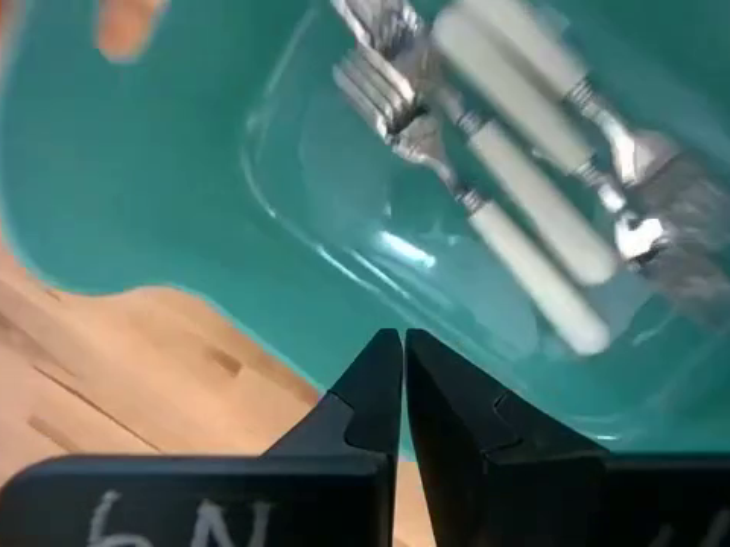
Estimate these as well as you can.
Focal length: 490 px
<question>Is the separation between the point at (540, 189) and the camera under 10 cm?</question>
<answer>No</answer>
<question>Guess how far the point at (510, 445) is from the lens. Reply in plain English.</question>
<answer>Measured from the camera, the point at (510, 445) is 6.1 cm away.</answer>
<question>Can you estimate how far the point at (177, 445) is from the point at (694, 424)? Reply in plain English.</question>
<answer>The distance from the point at (694, 424) to the point at (177, 445) is 27.3 cm.</answer>
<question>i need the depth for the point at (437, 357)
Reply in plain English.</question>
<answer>In camera coordinates, the point at (437, 357) has a depth of 8.9 cm.</answer>
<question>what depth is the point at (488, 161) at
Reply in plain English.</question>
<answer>The estimated depth of the point at (488, 161) from the camera is 21.2 cm.</answer>
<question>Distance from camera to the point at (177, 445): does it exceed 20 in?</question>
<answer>No</answer>
